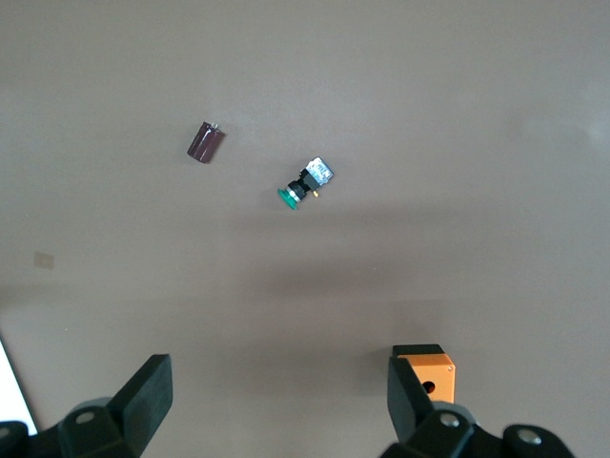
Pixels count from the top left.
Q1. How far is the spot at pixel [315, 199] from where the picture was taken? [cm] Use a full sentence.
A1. The z-distance from the camera to the spot at pixel [315, 199] is 54.3 centimeters.

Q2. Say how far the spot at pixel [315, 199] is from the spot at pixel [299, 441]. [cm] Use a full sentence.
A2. As the crow flies, the spot at pixel [315, 199] to the spot at pixel [299, 441] is 41.3 centimeters.

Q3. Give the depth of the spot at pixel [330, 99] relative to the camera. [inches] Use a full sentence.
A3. The spot at pixel [330, 99] sits 20.3 inches from the camera.

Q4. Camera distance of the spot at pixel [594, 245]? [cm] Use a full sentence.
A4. Along the camera's viewing axis, the spot at pixel [594, 245] is 55.1 centimeters out.

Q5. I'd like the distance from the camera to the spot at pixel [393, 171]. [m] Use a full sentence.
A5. Measured from the camera, the spot at pixel [393, 171] is 0.534 meters away.

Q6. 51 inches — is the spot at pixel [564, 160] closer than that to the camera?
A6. Yes.

